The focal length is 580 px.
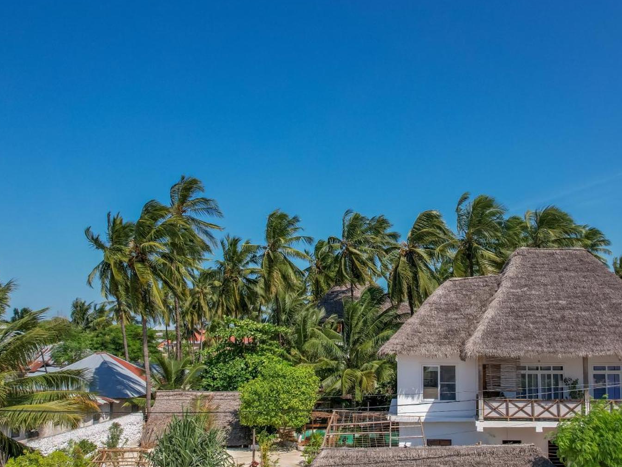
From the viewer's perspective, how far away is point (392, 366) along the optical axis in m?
26.5

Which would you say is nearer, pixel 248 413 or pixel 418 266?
pixel 248 413

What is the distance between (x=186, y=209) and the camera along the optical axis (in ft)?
105

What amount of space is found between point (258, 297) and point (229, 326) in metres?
11.5

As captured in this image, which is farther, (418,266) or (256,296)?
(256,296)

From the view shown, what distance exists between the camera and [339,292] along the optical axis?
1634 inches

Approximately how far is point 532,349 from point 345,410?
340 inches

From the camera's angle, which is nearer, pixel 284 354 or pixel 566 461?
pixel 566 461

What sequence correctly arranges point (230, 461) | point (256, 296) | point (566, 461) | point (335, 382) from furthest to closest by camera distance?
1. point (256, 296)
2. point (335, 382)
3. point (230, 461)
4. point (566, 461)

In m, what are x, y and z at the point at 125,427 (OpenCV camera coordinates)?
(-7.67, 8.06, 24.68)

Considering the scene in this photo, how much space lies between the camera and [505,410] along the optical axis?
17.9 meters

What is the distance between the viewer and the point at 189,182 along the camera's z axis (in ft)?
105

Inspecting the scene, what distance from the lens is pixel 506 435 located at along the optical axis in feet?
61.6

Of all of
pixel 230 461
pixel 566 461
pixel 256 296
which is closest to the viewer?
pixel 566 461

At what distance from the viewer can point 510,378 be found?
19.8 metres

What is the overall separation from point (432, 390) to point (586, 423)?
7308 mm

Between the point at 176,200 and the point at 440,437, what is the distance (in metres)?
18.9

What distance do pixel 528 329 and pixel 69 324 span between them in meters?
13.9

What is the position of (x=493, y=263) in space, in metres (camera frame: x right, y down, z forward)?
(9.75, 1.63, 30.23)

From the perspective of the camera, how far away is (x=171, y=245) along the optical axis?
28.3 m

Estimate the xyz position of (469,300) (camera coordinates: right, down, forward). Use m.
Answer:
(6.07, 2.56, 21.84)

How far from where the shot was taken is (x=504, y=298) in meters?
20.0

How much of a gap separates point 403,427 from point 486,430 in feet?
9.87
